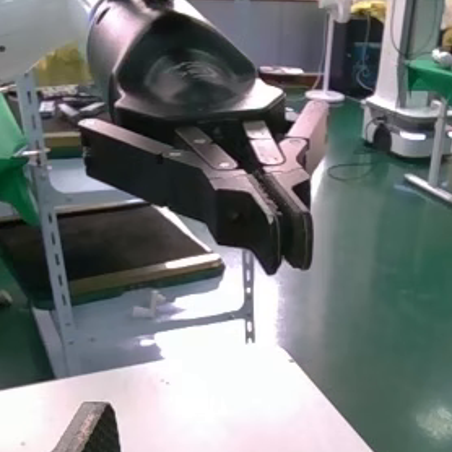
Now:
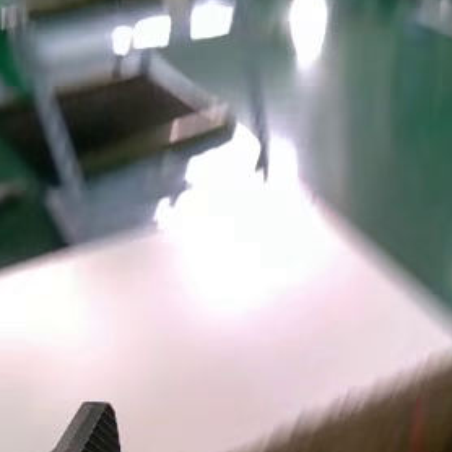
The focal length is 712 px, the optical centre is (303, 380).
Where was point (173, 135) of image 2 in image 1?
[163, 270]
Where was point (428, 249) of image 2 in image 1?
[396, 402]
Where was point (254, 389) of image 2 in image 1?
out of view
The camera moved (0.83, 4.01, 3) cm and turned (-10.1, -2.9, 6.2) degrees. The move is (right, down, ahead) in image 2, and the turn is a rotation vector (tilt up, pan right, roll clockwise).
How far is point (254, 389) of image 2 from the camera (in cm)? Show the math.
In image 1: out of view, so can't triangulate
Depth ≈ 82.1 cm
